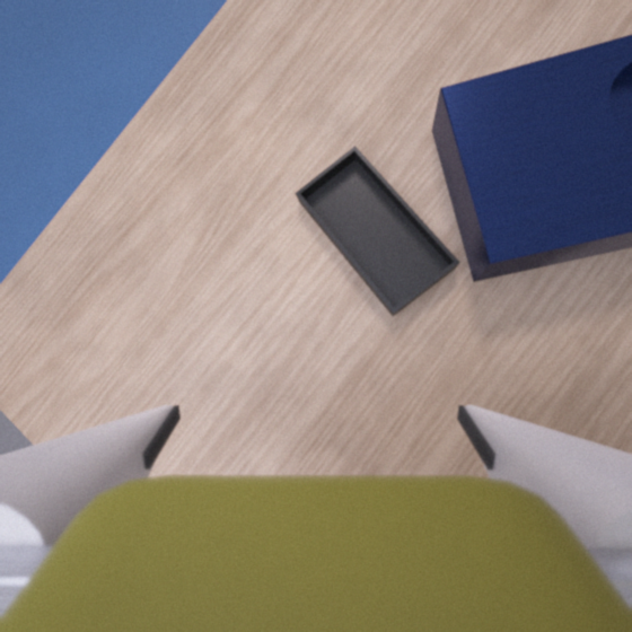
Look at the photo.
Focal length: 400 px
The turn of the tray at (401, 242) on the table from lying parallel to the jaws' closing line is 53 degrees.
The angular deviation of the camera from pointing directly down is 13 degrees.
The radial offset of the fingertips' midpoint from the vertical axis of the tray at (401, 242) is 7.7 cm.
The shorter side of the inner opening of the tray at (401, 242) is 3.1 cm.
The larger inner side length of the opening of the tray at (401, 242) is 6.8 cm.
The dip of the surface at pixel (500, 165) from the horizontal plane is 0 degrees.
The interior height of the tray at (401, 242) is 0.8 cm.
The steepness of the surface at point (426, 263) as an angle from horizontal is 0 degrees.
